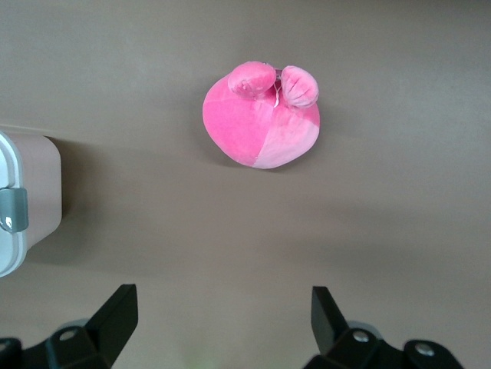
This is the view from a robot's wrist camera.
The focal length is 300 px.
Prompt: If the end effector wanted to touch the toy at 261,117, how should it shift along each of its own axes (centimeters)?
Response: 3.3 centimeters to the right, 12.3 centimeters up, 25.1 centimeters forward.

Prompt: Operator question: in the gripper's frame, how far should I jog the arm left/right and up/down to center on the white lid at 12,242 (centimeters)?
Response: 33.7 centimeters to the left, 5.7 centimeters down.

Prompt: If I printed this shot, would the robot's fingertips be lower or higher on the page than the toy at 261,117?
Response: Lower.

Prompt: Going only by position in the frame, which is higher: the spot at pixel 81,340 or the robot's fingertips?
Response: The robot's fingertips.

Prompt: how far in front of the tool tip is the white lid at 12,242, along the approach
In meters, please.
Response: 0.274 meters.

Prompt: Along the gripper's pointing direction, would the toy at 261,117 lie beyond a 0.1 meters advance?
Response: Yes.

